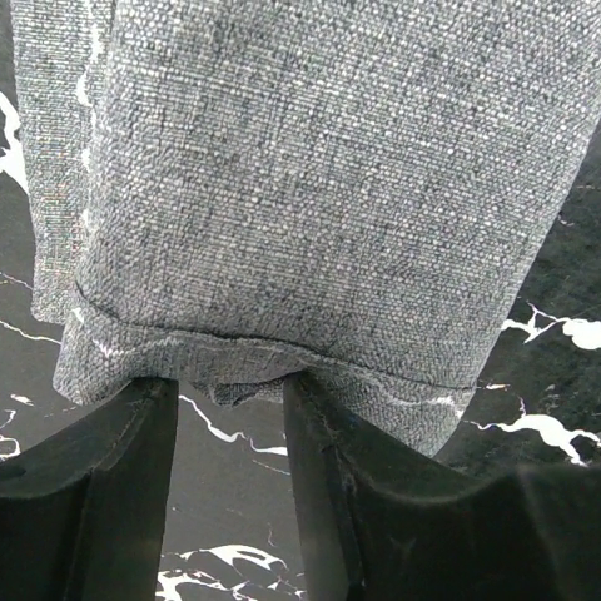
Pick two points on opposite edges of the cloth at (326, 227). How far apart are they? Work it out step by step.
Physical span ≈ 12.1 cm
Edge pixels: (34, 227), (549, 227)
Span in pixels = 549 − 34 = 515 px
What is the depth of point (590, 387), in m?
0.156
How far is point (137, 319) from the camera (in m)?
0.112
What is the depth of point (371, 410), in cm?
12.1
